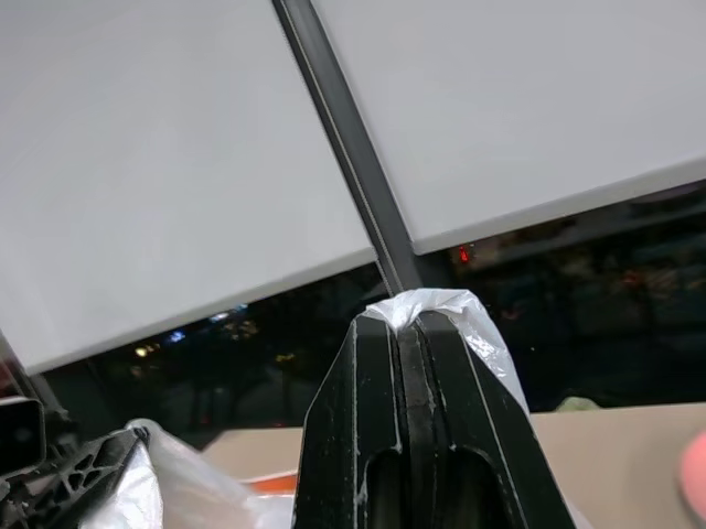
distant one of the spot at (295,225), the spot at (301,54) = spot at (295,225)
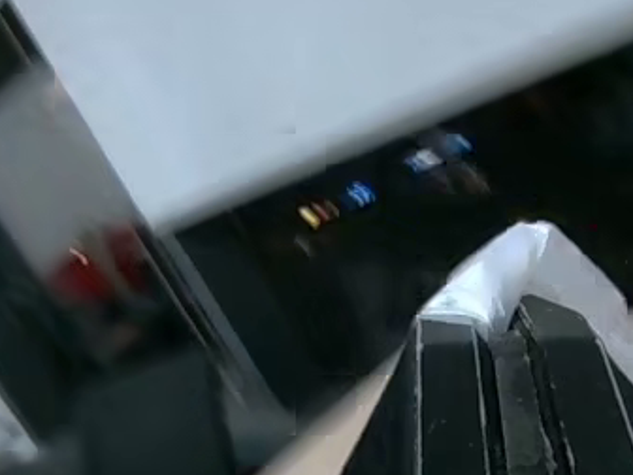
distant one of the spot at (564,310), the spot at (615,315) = spot at (615,315)
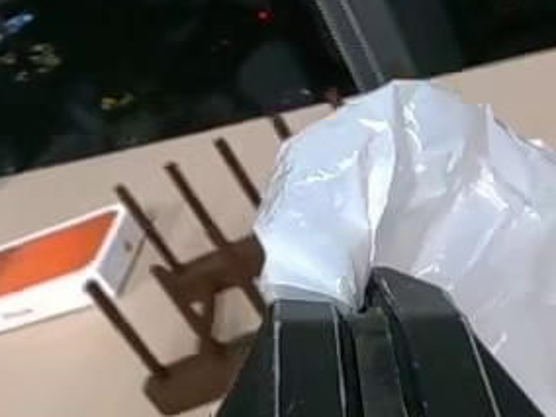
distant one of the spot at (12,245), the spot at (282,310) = spot at (12,245)
